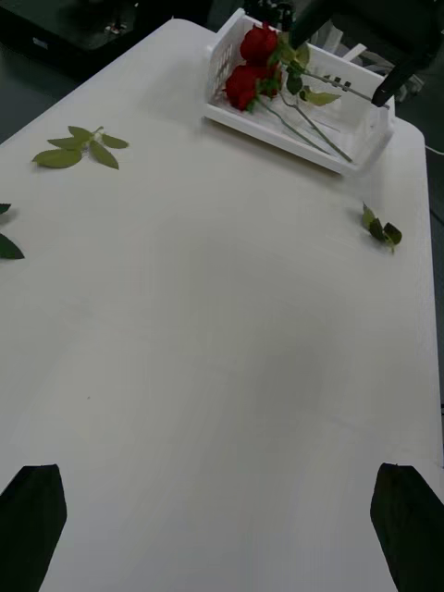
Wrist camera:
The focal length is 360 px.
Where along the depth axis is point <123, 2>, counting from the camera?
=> roughly 216.5 centimetres
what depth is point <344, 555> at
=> roughly 36.3 centimetres
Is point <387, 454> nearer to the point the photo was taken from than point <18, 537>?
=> no
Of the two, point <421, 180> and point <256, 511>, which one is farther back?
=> point <421, 180>
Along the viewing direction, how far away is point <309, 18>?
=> roughly 33.7 centimetres
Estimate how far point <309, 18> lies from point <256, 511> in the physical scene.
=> roughly 48.2 centimetres
